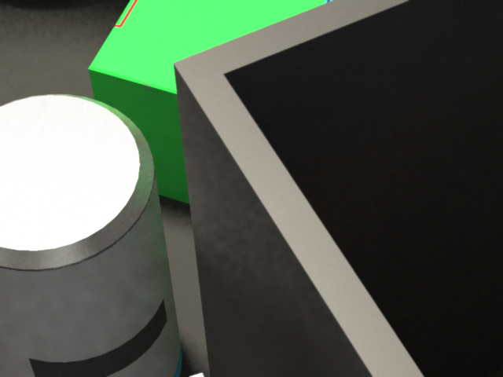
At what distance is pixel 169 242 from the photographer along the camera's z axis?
521 millimetres

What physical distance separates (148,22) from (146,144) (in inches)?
4.31

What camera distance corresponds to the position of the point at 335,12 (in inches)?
11.39

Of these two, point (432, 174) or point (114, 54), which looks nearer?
point (432, 174)

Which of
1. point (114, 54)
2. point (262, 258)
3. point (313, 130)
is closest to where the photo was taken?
point (262, 258)

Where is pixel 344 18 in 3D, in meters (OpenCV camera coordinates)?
(0.021, -0.037, 0.288)

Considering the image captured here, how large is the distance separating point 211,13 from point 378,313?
10.75 inches

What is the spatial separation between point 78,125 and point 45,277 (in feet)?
0.17

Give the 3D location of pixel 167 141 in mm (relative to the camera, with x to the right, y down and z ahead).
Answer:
(-32, -18, 502)

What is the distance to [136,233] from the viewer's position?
0.39 metres

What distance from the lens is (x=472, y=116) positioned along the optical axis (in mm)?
340

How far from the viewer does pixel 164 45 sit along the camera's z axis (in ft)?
1.60

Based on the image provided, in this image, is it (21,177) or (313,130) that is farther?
(21,177)

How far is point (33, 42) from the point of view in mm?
588

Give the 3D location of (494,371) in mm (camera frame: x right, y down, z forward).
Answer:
(89, 67, 477)

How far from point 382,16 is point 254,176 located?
5.3 cm

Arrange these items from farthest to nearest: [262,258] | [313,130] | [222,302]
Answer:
[222,302] > [313,130] > [262,258]

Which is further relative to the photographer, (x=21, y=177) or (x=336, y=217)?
(x=21, y=177)

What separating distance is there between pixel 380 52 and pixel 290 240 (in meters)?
0.07

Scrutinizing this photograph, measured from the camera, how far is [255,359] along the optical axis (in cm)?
32.4

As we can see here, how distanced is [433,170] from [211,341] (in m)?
0.08

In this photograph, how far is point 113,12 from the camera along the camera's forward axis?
598 millimetres

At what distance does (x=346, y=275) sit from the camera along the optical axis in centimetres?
24.8
